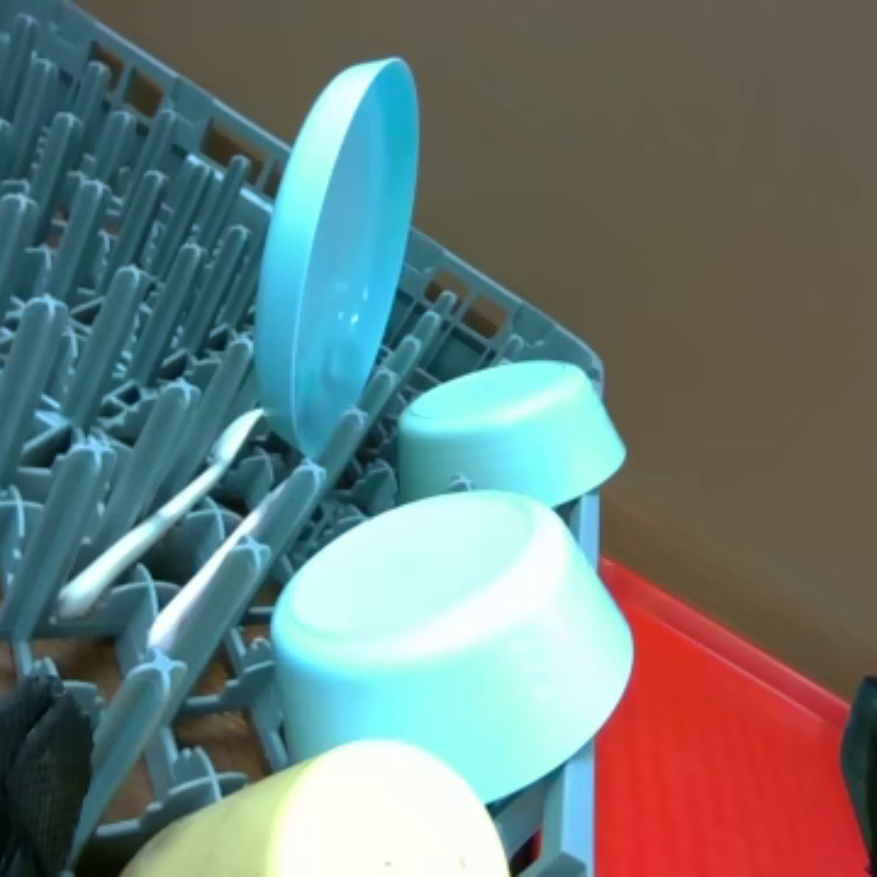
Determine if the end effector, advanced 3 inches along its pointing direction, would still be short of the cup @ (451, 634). yep
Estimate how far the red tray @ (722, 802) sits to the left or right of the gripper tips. 5.1 inches to the right
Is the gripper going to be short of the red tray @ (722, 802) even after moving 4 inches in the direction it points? yep
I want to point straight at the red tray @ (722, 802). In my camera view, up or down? down
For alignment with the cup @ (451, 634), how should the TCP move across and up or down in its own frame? 0.1 inches to the left and 2.7 inches down
